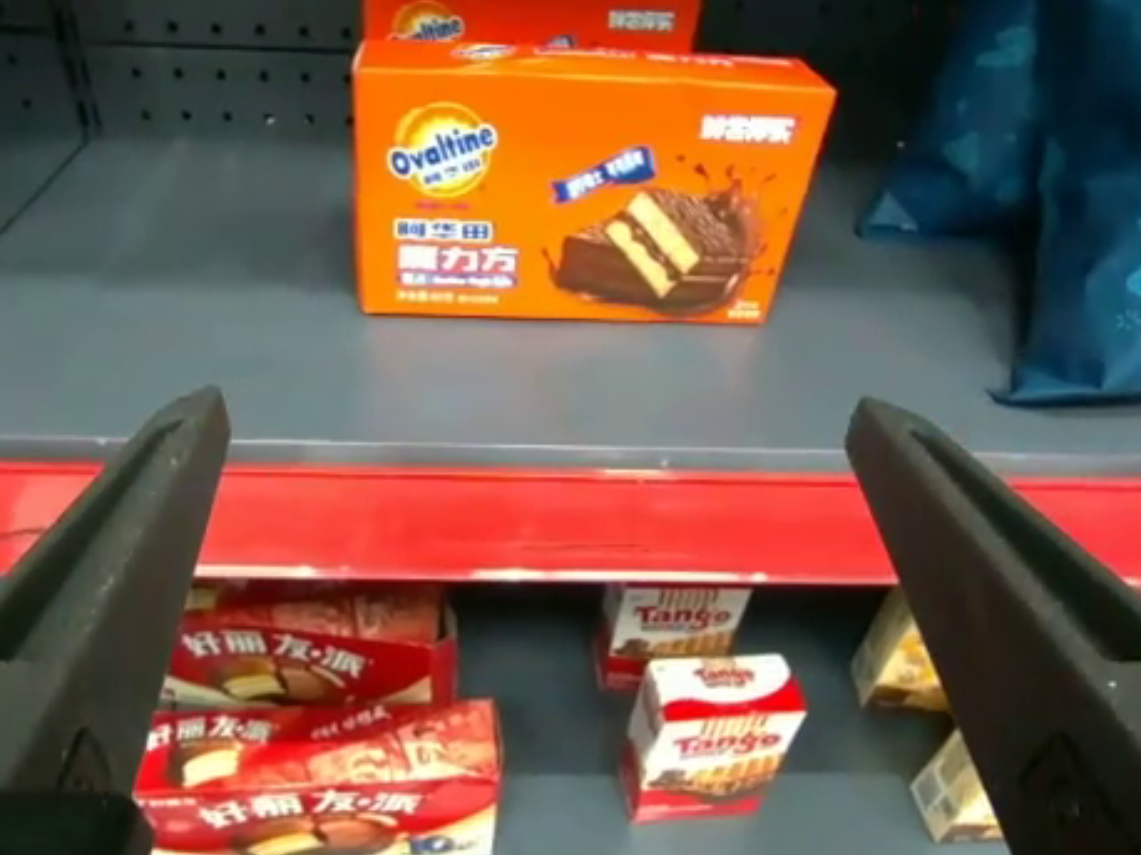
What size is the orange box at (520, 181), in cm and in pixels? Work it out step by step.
Actual size ≈ 18.0 cm
Endpoints: (357, 175), (804, 193)
Size in the image = √((804 − 357)² + (193 − 175)²) = 447 px
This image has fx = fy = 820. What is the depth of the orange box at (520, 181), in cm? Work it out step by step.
Depth = focal length × actual size ÷ size in the image = 820 × 18.0 ÷ 447 = 33.0 cm
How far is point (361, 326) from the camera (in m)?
0.353
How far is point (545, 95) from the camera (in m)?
0.307
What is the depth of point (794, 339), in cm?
35.5
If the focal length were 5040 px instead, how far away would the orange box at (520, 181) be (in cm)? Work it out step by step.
Depth = focal length × actual size ÷ size in the image = 5040 × 18.0 ÷ 447 = 203.0 cm
